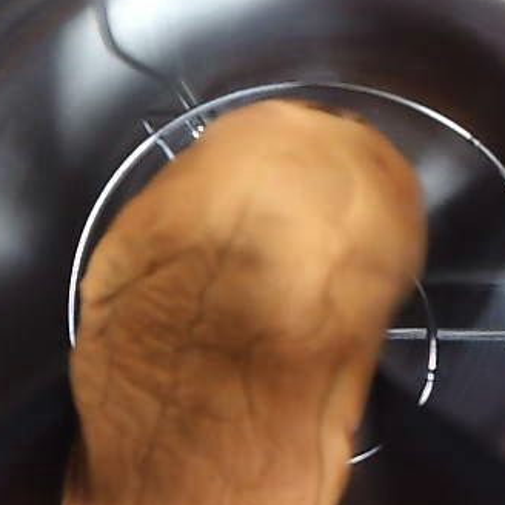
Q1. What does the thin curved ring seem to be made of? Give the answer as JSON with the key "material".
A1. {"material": "metal"}

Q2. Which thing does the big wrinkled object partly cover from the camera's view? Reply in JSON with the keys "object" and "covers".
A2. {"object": "big wrinkled object", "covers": "thin curved ring"}

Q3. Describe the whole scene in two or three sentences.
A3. A large, rounded orange-brown object with a creased surface, possibly a potato, fills the middle of the view and runs off the bottom edge. Behind it is a thin, shiny ring against a dark, glossy background. The picture is somewhat blurry.

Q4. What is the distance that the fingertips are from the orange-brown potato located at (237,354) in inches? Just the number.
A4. 1.1

